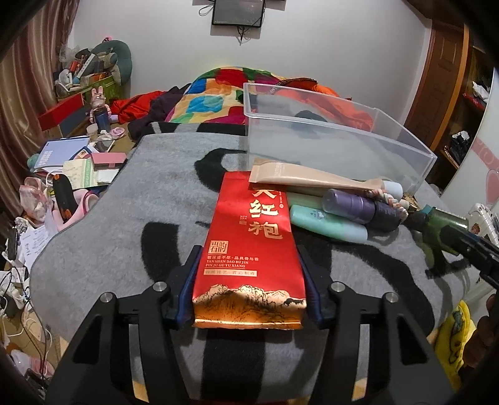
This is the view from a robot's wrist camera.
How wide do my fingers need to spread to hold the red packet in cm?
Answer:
5.3
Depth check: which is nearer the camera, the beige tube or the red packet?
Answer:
red packet
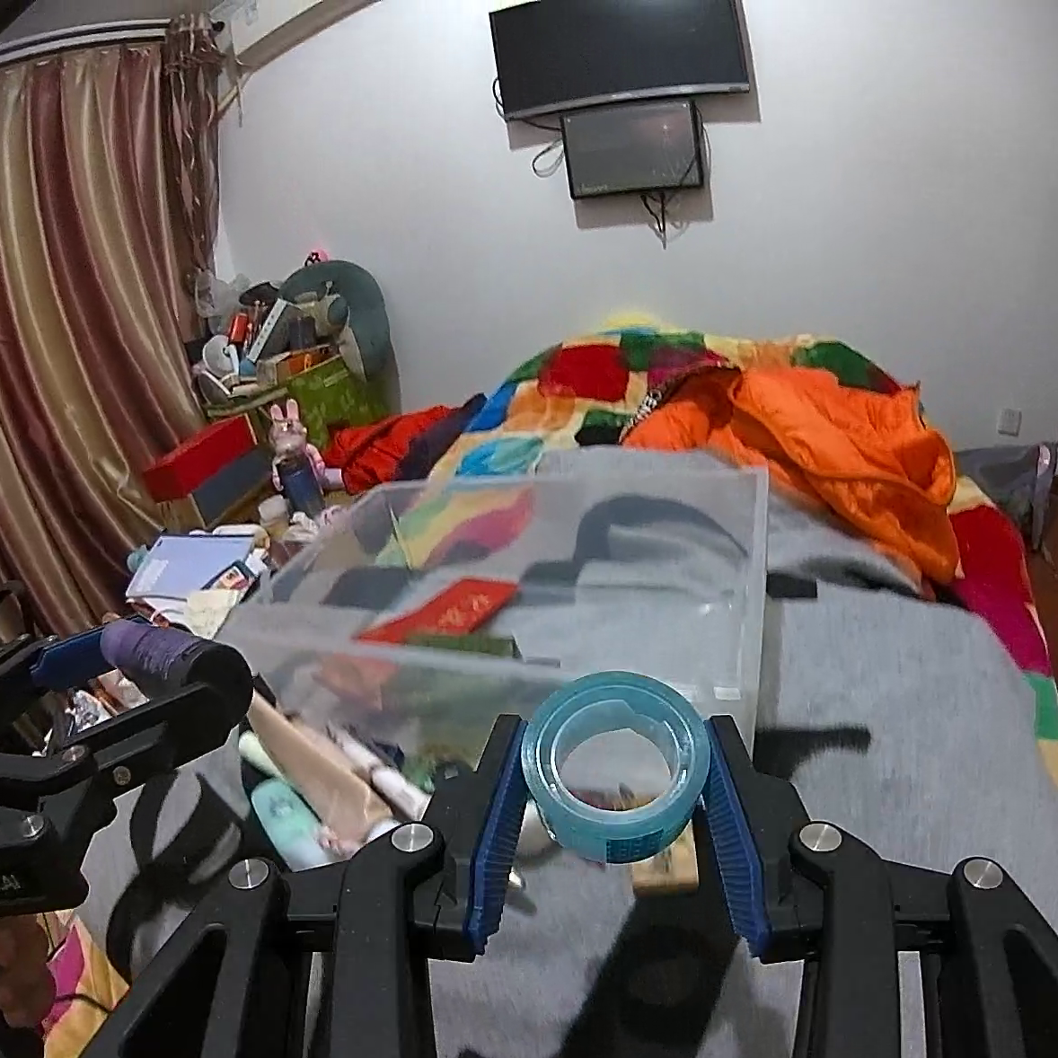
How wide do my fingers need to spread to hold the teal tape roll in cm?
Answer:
3.7
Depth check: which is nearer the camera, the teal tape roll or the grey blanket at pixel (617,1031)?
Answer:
teal tape roll
